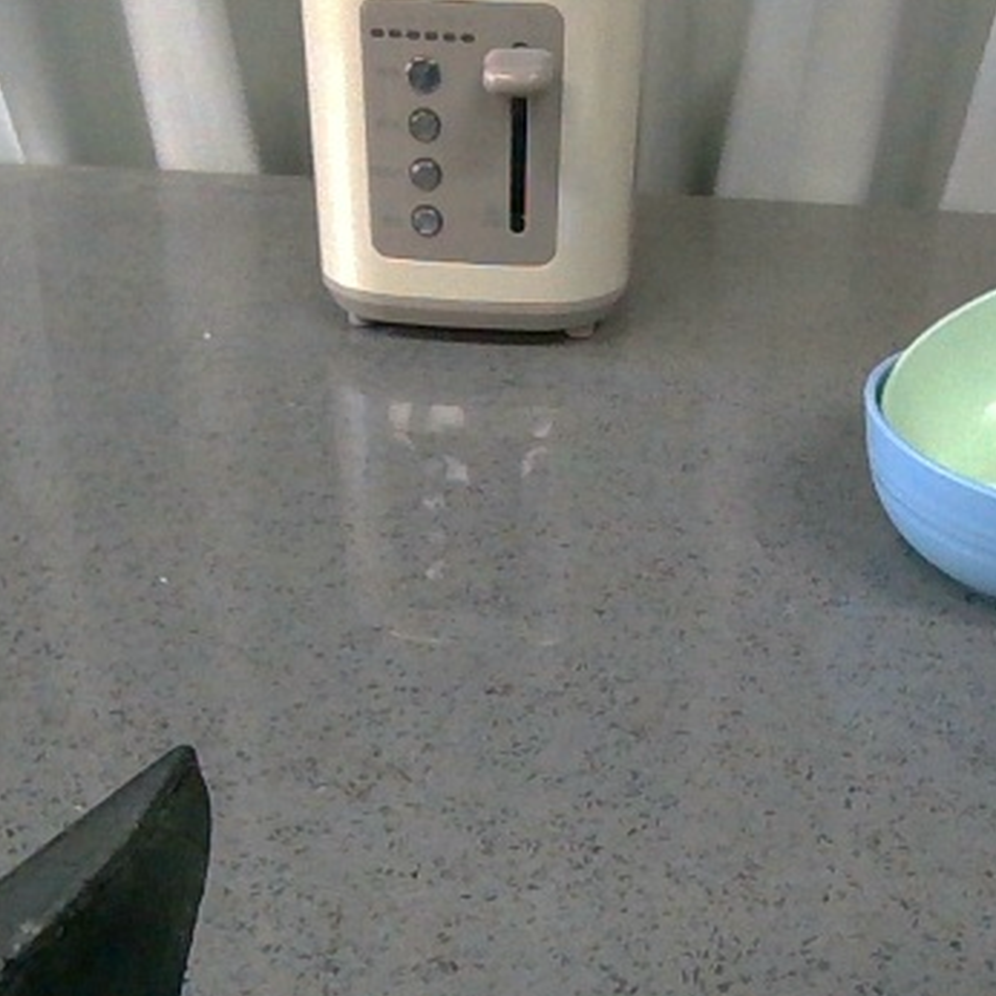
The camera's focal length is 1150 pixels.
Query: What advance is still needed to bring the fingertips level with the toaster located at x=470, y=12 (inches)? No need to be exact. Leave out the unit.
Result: 17
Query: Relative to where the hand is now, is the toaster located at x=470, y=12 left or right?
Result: left
